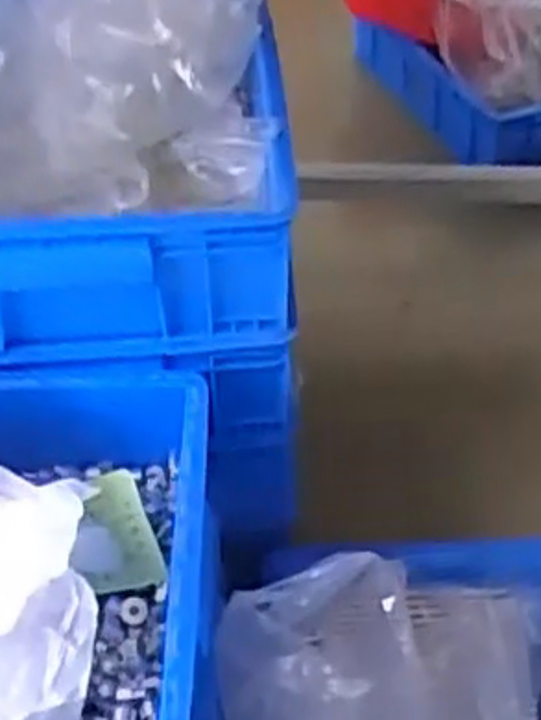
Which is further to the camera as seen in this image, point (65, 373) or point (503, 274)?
point (503, 274)

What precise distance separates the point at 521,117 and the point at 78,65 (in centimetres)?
77.6

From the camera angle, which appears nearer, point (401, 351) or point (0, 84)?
point (0, 84)

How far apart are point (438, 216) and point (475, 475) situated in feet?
1.171

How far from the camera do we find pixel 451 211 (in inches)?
49.37

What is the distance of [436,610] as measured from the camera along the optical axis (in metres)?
0.899

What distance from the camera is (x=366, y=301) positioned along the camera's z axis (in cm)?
134.0

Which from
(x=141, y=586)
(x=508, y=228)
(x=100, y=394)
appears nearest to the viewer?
(x=141, y=586)

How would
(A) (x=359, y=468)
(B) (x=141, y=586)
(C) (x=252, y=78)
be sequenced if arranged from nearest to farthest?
(B) (x=141, y=586), (C) (x=252, y=78), (A) (x=359, y=468)

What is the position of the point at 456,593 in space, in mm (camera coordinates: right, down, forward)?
(148, 186, 903)

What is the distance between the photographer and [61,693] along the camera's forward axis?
23.81 inches

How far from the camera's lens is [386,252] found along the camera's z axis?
130.8cm

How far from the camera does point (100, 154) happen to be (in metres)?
0.818

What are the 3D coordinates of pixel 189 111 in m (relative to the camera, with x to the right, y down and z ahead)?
(-0.057, -0.176, 0.841)

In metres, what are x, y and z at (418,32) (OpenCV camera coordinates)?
(0.193, -0.424, 1.517)

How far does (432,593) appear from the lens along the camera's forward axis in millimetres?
902

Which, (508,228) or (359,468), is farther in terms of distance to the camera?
(359,468)

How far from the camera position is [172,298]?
0.784 metres

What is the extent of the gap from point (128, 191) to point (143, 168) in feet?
0.060

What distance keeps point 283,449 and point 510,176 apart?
502 millimetres

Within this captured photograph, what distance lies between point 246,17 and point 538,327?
23.02 inches

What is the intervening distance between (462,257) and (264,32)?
46.6 cm

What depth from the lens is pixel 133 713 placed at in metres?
0.669
